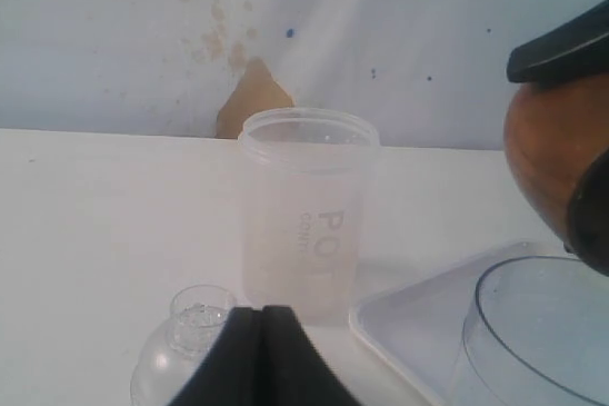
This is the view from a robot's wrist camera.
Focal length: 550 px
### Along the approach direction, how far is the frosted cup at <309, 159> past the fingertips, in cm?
23 centimetres

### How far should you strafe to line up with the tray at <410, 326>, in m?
right by 0.12 metres

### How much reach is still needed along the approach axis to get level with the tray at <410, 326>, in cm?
25 centimetres

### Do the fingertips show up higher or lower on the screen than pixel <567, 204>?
lower

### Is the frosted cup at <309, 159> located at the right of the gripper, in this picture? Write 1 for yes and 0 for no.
1

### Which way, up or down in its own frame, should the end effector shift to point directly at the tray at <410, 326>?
down

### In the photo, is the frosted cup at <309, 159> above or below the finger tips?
above

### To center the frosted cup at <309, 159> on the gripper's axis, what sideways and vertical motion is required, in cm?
right by 4 centimetres / down by 3 centimetres

